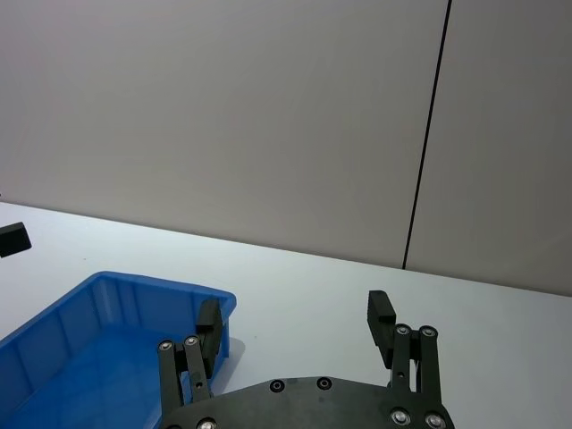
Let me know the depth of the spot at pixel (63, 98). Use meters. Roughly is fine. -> Depth: 0.63 meters.
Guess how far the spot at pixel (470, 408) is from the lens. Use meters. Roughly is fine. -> Roughly 0.34 meters from the viewpoint.
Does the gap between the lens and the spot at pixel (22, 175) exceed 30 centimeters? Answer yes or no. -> Yes.
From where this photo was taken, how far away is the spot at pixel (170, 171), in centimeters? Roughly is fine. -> 63 centimeters from the camera.
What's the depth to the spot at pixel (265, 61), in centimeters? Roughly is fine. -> 51 centimeters.
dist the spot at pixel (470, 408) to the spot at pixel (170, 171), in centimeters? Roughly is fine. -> 55 centimeters or so.
